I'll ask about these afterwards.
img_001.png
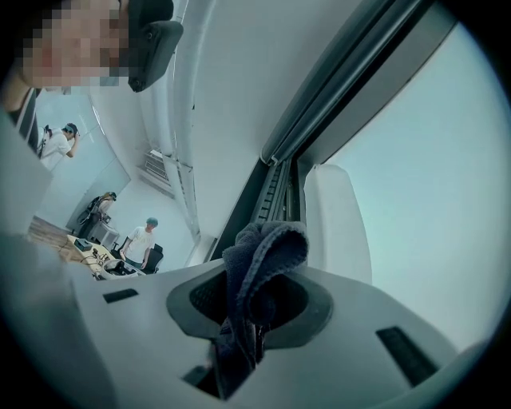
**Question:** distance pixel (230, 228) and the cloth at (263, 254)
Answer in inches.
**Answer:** about 4.3 inches

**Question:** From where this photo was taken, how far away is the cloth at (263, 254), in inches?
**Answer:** about 2.9 inches

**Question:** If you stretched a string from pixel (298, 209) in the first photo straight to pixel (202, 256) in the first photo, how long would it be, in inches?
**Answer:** about 103.7 inches

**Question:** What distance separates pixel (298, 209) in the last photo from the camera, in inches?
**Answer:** about 7.3 inches

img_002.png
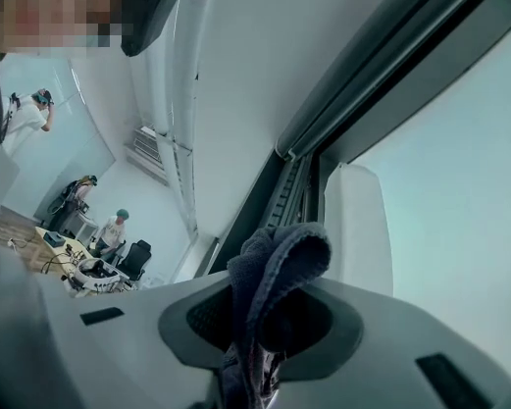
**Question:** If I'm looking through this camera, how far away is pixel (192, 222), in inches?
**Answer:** about 119.0 inches

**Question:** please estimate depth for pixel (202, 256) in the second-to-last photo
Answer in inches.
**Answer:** about 89.1 inches

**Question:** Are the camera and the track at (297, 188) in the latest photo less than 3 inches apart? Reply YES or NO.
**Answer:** NO

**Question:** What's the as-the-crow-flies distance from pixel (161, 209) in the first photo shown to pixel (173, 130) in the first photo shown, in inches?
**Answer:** about 130.4 inches

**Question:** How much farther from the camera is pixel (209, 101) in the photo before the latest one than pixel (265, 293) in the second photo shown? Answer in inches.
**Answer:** 7.6 inches

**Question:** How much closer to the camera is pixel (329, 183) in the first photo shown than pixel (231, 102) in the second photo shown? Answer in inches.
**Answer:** 4.9 inches

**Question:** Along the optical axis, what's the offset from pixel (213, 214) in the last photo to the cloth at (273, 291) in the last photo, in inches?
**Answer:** about -40.5 inches

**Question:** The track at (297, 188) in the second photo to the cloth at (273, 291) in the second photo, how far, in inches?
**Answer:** about 6.1 inches

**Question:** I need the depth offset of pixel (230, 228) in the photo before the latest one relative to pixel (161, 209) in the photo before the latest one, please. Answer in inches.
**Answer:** about -113.4 inches

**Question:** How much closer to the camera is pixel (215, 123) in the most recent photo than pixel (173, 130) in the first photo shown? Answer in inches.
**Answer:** 11.3 inches

